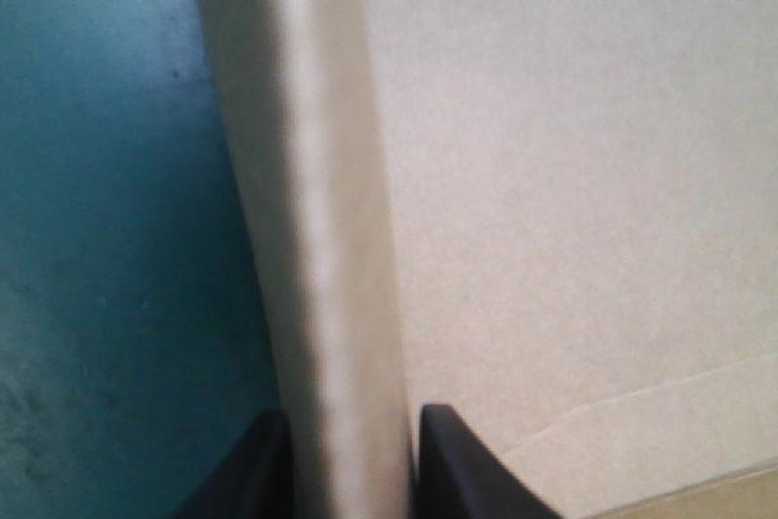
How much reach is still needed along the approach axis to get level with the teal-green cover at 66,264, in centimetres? 5.2 centimetres
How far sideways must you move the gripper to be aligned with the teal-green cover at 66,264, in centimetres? 7.1 centimetres to the left
